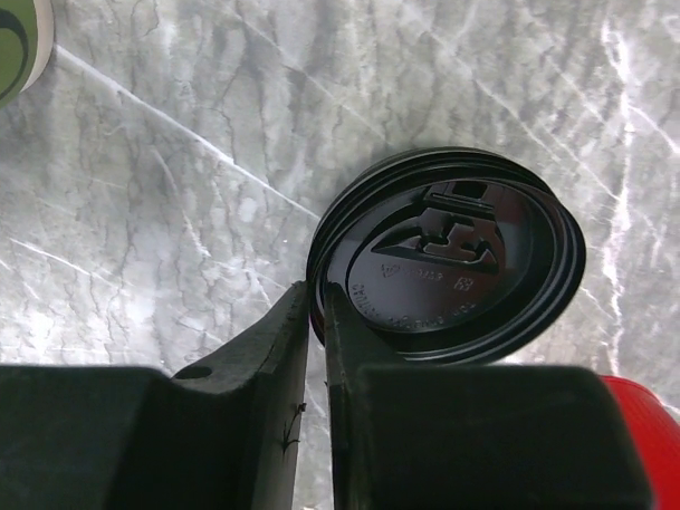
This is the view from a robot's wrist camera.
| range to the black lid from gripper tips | 5.1 cm |
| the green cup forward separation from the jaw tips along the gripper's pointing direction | 2.9 cm |
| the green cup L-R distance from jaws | Left by 7.4 cm |
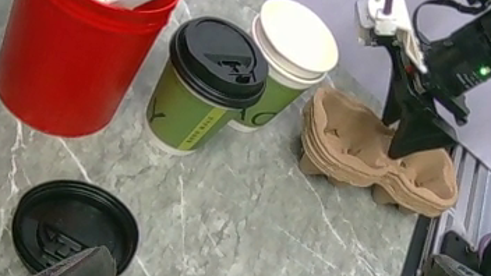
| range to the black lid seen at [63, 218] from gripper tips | 32.1 cm |
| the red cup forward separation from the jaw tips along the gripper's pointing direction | 25.1 cm |
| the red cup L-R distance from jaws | Left by 15.3 cm |
